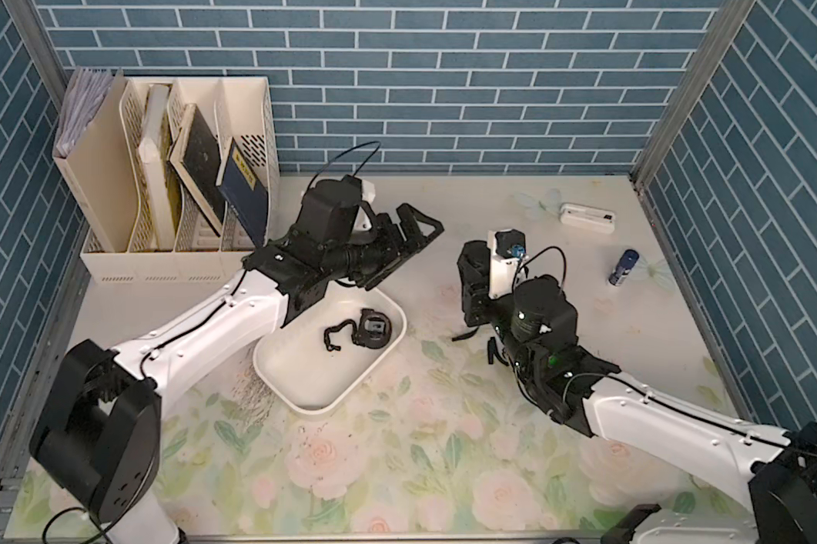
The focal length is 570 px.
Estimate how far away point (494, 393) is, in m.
0.925
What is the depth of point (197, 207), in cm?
105.7
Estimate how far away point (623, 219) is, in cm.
116.6
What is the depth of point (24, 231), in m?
0.985
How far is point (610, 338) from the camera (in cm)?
100.9
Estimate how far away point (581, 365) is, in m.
0.664
